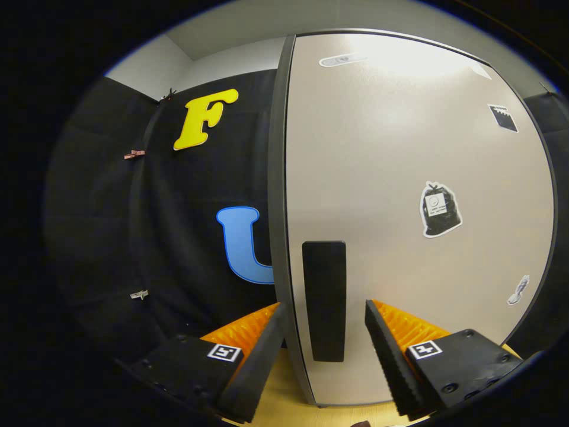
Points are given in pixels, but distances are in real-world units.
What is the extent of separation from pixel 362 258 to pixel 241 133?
672 millimetres

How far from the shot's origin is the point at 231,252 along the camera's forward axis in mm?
633

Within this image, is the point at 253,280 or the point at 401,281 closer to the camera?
the point at 401,281

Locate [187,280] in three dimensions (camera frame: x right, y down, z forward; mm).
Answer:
(-390, 281, 646)

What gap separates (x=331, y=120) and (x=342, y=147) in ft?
0.103

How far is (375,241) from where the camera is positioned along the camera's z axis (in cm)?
13.7

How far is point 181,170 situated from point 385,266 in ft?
2.579

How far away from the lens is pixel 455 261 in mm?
119

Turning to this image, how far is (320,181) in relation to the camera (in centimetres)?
14.7

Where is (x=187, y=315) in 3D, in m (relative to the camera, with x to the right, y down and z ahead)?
(-0.443, 0.474, 0.640)

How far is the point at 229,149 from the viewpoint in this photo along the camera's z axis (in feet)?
2.149

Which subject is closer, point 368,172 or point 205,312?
point 368,172

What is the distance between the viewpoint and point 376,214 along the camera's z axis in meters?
0.137

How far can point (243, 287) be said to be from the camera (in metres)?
0.629

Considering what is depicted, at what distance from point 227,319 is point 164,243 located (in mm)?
414

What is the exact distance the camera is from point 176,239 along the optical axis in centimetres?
65.9

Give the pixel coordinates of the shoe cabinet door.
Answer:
[416, 207]
